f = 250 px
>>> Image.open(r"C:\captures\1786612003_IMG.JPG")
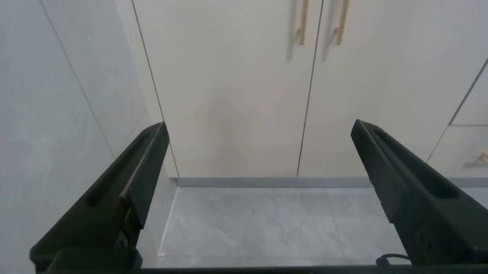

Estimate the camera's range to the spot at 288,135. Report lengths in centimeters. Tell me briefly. Looks like 70.6 cm.
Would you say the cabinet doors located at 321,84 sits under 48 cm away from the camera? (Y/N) N
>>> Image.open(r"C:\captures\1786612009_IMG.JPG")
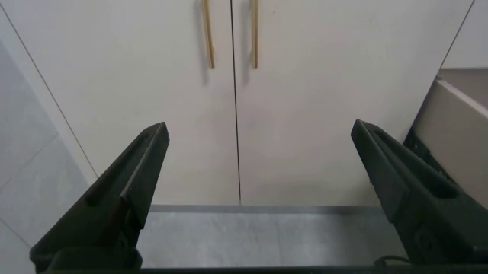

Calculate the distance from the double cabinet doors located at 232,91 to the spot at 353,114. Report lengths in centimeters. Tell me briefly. ~26.1 cm
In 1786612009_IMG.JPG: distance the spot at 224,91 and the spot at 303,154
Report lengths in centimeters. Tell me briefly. About 24.7 cm apart.
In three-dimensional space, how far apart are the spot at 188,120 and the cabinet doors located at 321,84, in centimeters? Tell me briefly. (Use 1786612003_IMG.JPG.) Estimated: 35.6 cm.
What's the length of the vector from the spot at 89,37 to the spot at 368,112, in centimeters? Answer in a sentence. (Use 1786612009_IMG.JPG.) The distance is about 55.8 cm.
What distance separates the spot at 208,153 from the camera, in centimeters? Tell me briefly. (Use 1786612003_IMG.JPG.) Somewhere near 74.6 cm.
